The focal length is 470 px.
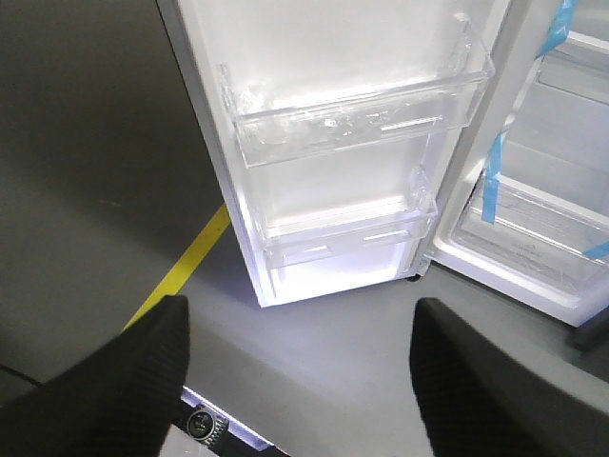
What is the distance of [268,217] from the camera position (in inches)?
31.68

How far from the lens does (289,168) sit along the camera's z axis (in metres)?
0.743

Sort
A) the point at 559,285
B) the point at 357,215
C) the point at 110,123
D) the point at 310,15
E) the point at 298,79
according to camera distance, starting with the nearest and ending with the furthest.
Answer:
the point at 310,15, the point at 298,79, the point at 357,215, the point at 559,285, the point at 110,123

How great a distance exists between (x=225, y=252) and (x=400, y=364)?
0.520 m

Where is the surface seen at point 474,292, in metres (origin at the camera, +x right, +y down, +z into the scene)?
(0.399, 0.187, 1.154)

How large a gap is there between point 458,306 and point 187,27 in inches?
36.03

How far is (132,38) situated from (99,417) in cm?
191.9

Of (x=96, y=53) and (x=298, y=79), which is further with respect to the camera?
(x=96, y=53)

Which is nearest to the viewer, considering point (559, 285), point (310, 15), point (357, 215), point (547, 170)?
point (310, 15)

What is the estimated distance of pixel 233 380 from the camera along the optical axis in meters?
1.081

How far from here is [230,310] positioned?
3.834 ft

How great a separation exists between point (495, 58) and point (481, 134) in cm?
24.5

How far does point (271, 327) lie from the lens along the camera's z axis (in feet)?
3.737

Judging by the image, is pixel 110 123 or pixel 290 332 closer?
pixel 290 332

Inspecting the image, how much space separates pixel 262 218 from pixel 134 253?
62.0cm

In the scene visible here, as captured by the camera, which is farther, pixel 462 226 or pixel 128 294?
pixel 128 294

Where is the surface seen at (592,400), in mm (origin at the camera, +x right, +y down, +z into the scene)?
(597, 391, 1014)

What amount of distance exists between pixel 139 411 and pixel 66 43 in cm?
201.5

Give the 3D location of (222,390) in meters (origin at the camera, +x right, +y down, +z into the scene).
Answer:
(-0.197, 0.396, 1.071)

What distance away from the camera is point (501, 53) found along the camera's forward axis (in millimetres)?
578

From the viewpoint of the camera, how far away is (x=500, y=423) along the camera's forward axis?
75mm

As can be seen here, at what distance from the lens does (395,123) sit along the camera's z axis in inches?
22.03

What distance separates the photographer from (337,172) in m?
0.765
